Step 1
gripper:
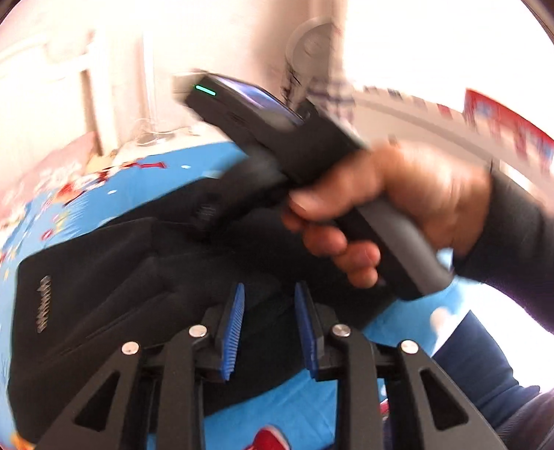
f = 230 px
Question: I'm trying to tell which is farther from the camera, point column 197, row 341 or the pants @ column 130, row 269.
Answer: the pants @ column 130, row 269

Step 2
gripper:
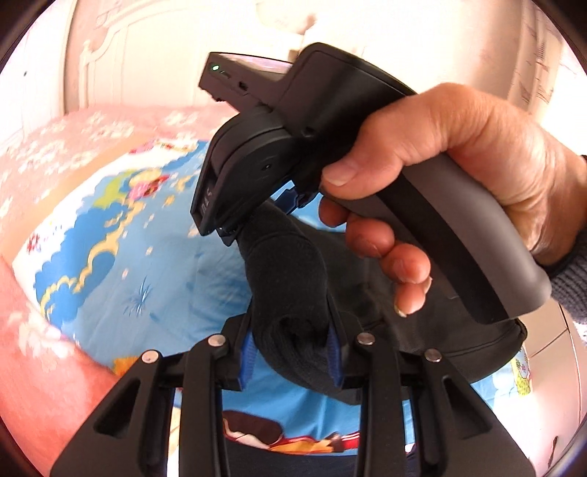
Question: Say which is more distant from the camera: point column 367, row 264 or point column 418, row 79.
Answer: point column 418, row 79

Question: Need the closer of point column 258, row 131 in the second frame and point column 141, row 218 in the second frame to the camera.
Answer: point column 258, row 131 in the second frame

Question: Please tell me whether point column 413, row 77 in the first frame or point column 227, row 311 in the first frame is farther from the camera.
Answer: point column 413, row 77 in the first frame

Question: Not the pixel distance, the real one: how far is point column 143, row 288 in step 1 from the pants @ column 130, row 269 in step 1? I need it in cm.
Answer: approx. 2.7 cm

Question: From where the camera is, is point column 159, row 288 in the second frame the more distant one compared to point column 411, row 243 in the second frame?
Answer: yes

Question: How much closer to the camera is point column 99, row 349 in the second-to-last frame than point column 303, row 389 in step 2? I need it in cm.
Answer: 10.2 cm

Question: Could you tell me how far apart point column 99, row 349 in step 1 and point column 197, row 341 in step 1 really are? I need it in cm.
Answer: approx. 9.3 cm

